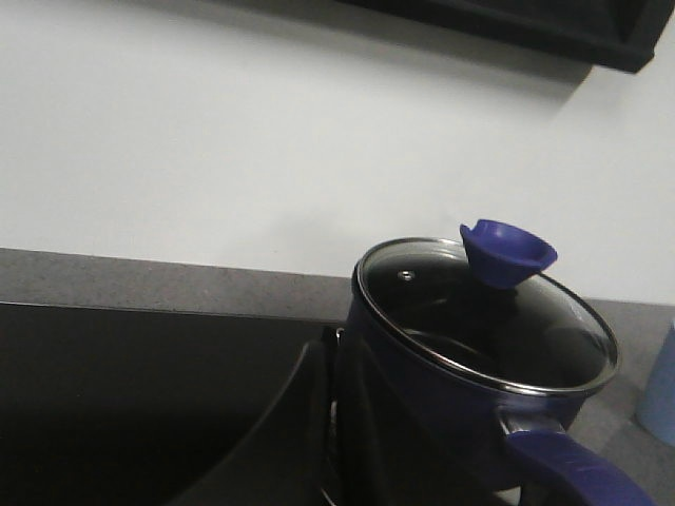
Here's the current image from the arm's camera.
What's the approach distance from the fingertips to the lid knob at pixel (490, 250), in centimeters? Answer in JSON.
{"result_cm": 17.9}
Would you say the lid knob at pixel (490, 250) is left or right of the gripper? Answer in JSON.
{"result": "right"}
